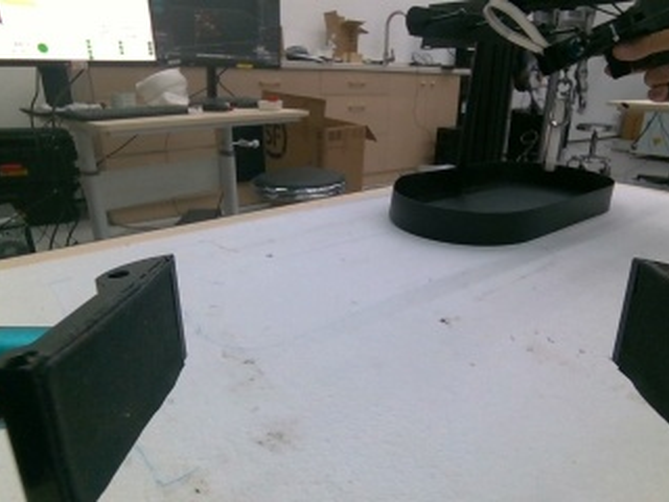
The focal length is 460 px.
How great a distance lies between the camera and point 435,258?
361 millimetres

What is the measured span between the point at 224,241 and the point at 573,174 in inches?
17.27

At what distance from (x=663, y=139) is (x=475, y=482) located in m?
4.361

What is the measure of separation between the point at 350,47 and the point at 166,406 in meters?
3.040

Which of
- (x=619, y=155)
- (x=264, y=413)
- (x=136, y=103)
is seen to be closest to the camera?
(x=264, y=413)

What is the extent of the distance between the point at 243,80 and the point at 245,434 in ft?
7.922

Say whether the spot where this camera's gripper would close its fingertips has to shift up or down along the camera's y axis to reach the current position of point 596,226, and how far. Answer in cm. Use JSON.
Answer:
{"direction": "up", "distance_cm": 3.1}

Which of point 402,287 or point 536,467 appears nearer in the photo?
point 536,467

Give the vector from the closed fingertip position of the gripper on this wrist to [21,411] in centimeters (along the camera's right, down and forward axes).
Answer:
(-5.0, 1.1, -6.0)

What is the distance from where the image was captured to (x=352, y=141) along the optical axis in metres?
2.260

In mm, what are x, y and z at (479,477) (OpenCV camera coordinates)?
(53, 83, 163)

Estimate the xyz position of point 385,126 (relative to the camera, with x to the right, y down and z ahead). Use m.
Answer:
(0.345, -0.832, 3.023)

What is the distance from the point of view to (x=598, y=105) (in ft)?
12.520

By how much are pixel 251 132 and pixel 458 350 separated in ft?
7.730

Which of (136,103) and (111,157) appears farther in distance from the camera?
(111,157)

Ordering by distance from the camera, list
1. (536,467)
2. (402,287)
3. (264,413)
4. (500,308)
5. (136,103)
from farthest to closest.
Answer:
1. (136,103)
2. (402,287)
3. (500,308)
4. (264,413)
5. (536,467)

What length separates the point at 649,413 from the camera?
193 mm

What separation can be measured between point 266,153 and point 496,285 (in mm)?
2358

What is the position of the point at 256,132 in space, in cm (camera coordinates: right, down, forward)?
(-41.7, -63.3, 245.0)

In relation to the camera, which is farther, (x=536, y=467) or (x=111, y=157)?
(x=111, y=157)

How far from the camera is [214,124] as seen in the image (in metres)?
1.466

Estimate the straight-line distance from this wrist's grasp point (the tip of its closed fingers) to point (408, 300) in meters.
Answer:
0.186

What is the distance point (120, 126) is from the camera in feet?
4.274

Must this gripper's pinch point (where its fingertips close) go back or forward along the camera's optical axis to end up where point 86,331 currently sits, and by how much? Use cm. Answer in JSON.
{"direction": "back", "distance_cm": 5.2}

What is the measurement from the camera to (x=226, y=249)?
37.6cm

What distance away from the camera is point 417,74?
9.997 feet

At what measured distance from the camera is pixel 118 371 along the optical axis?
2.66 inches
